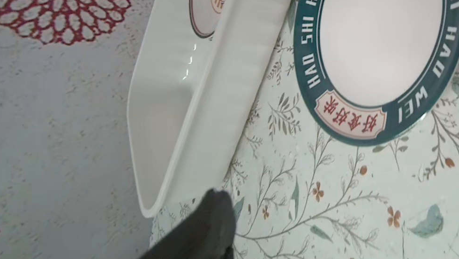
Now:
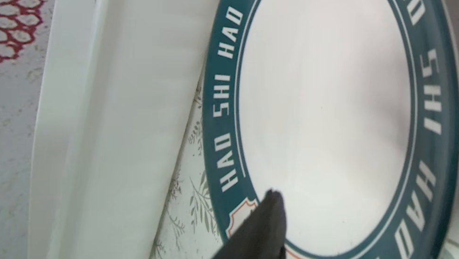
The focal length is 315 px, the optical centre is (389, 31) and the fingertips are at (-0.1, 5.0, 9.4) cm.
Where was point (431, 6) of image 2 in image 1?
out of view
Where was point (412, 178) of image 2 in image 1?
[443, 36]
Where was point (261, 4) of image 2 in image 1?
out of view
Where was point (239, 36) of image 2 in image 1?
out of view
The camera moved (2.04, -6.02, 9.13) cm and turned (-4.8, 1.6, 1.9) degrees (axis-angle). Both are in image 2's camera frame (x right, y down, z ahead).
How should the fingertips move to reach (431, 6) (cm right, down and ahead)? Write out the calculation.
Match in image 1: out of view, so can't triangulate
Depth ≈ 9.9 cm
Right of the camera = (x - centre x) · depth / focal length = (431 - 389) · 9.9 / 315 = 1.3 cm
Down from the camera = (y - centre y) · depth / focal length = (6 - 31) · 9.9 / 315 = -0.8 cm
Offset = (right, down, depth) - fingertips = (1.3, -0.8, 9.9) - (-0.1, 5.0, 9.4) = (1.4, -5.8, 0.5) cm
Would closing now pinch that exact spot? no
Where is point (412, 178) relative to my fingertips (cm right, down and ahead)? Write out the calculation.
Match in image 1: (443, 36)
Lens distortion: small
Without the rotation = (443, 36) rotated by (4.8, -1.6, -1.9) degrees = (434, 8)
Disparity in y = 8 - 178 = -170 px
Pixels from centre = 8 - 31 = -23 px
Depth = (focal length · move down - pixels from centre · move ahead) / disparity = (315 · (-6.02) - (-23) · 9.13) / (-170) = (-1896.3 - (-209.99)) / (-170) = -1686.31 / (-170) = 9.9 cm
Right of the camera ≈ 0.7 cm
Down from the camera ≈ 4.3 cm
Offset = (right, down, depth) - fingertips = (0.7, 4.3, 9.9) - (-0.1, 5.0, 9.4) = (0.8, -0.7, 0.5) cm
Would closing now pinch that exact spot? maybe
